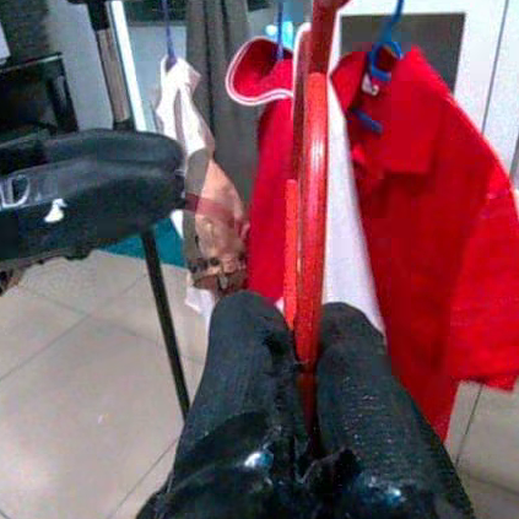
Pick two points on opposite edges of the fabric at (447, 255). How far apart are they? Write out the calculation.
Physical size ~ 27.8 cm
Endpoints: (407, 54), (473, 379)
Apparent size = sqrt((473 - 407)**2 + (379 - 54)**2) = 332 px
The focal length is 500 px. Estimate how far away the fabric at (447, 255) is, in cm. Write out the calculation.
Depth = focal length * physical size / apparent size = 500 * 27.8 / 332 = 41.9 cm
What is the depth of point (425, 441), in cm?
6.3
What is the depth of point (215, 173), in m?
0.50
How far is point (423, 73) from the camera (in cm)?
39.6
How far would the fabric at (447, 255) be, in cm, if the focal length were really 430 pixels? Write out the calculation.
Depth = focal length * physical size / apparent size = 430 * 27.8 / 332 = 36.0 cm
